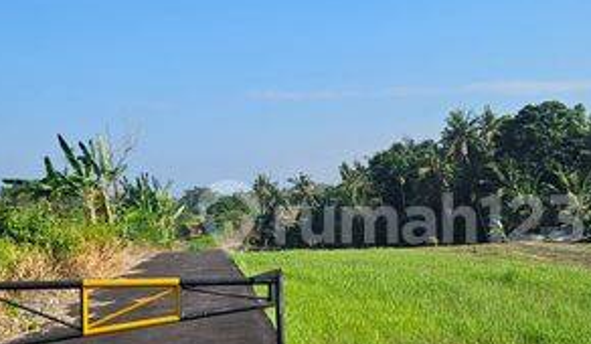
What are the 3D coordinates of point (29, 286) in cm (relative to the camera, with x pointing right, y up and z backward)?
(-222, -97, -738)

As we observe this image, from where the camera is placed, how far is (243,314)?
1383 cm

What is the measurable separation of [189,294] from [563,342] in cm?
880

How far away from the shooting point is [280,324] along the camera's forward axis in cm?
798

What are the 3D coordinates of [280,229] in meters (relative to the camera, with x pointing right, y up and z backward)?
(-1.24, -5.19, -75.83)

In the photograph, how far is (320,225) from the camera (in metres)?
73.3

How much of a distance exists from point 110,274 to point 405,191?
4726 cm

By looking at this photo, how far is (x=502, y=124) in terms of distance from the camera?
6778 cm

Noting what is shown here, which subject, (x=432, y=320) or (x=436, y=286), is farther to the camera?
(x=436, y=286)

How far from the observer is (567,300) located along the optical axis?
15.9 meters

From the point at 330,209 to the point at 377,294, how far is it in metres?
55.6

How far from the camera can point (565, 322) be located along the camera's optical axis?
12.4m

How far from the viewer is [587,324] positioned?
12128 millimetres

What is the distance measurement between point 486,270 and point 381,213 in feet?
148

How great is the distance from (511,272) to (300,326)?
11.8 metres

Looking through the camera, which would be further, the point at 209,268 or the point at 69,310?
the point at 209,268

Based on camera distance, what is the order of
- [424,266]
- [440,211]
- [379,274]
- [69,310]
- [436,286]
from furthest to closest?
[440,211], [424,266], [379,274], [436,286], [69,310]

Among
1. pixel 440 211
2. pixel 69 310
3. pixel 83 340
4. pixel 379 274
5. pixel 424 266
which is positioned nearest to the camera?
pixel 83 340

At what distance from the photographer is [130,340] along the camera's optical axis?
36.6 ft

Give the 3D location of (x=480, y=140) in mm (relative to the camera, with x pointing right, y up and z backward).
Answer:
(14667, 2465, -66068)

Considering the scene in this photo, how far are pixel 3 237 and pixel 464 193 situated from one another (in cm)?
4973

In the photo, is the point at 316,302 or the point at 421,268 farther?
the point at 421,268

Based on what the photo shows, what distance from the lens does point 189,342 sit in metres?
10.7
